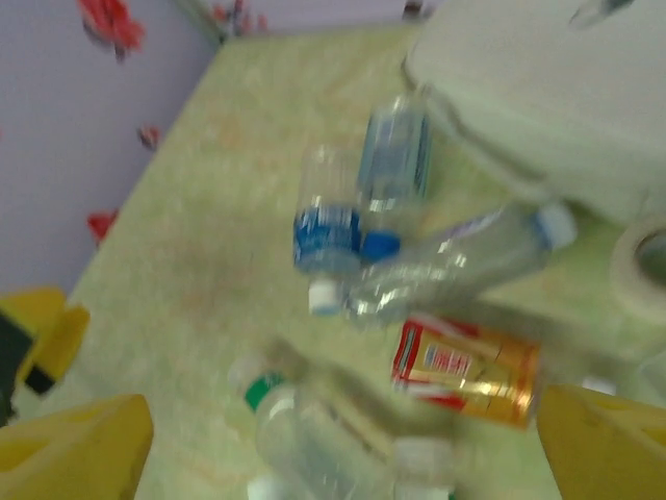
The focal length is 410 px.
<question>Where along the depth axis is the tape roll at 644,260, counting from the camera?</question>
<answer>Around 259 mm.</answer>
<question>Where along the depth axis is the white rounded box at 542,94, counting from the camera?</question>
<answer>Around 273 mm.</answer>
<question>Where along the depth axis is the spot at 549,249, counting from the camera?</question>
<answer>Around 290 mm.</answer>
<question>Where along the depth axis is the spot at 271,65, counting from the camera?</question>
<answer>Around 612 mm.</answer>
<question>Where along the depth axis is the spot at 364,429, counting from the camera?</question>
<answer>Around 329 mm.</answer>
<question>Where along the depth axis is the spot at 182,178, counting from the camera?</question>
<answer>Around 596 mm.</answer>
